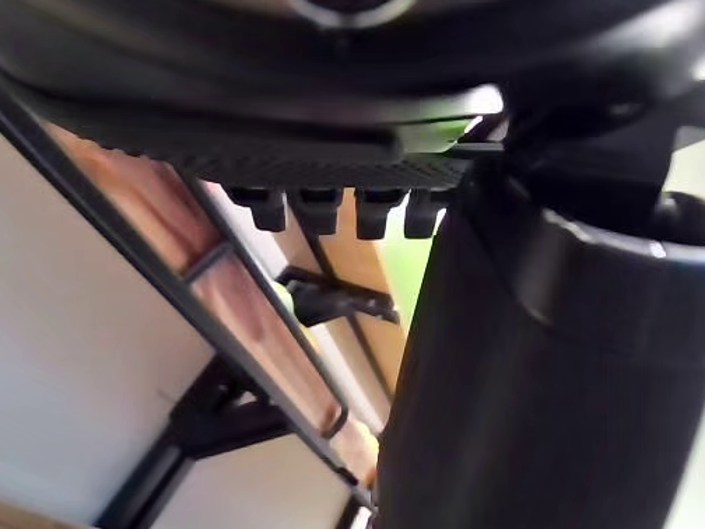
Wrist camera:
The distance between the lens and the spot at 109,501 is 81.5 centimeters.
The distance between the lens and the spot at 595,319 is 5.0 centimeters.
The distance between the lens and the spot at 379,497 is 8.1 centimeters.
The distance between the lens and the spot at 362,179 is 7.9 centimeters.
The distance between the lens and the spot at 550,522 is 5.4 centimeters.
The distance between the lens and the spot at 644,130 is 5.4 centimeters.
